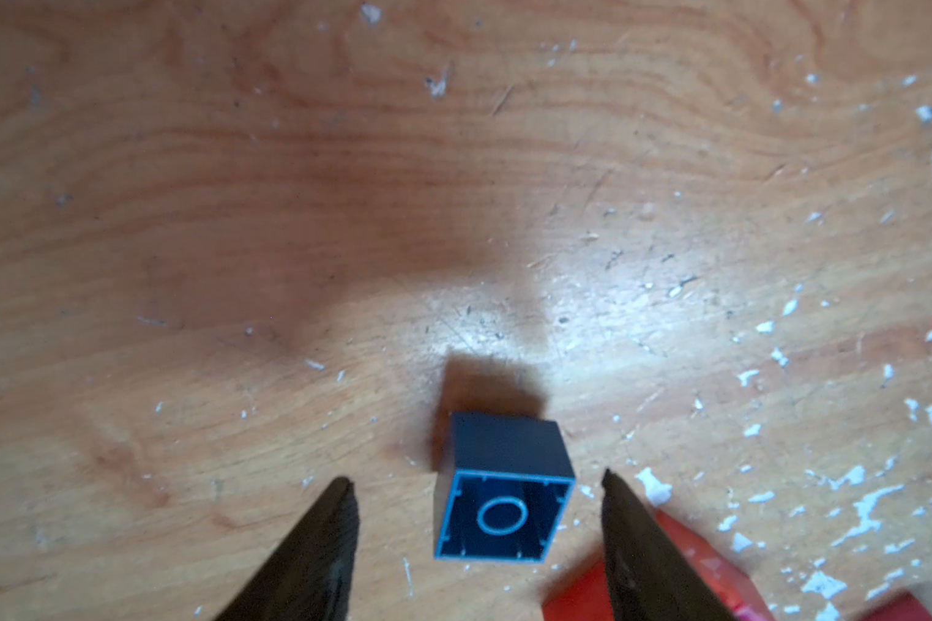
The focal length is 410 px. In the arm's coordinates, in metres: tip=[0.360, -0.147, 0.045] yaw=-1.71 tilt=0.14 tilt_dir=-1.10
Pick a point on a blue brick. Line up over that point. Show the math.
Blue brick: pixel (504, 479)
Where the gripper would land: (467, 453)
Offset right in the image ≈ 0.009 m
Offset up in the image ≈ -0.009 m
Image right, in the arm's axes = (cos(yaw), sin(yaw)) = (cos(-1.71), sin(-1.71)) = (-0.139, -0.990)
Image up, in the arm's axes = (-sin(yaw), cos(yaw)) = (0.990, -0.139)
Move = offset right * image right + offset up * image up = 0.009 * (-0.139, -0.990) + (-0.009) * (0.990, -0.139) = (-0.010, -0.008) m
New position = tip + move = (0.360, -0.147) + (-0.010, -0.008) = (0.350, -0.155) m
Length of the move = sqrt((-0.010)^2 + (-0.008)^2) = 0.013 m
Lined up before the move (within 0.02 m)? 0.013 < 0.02, so yes
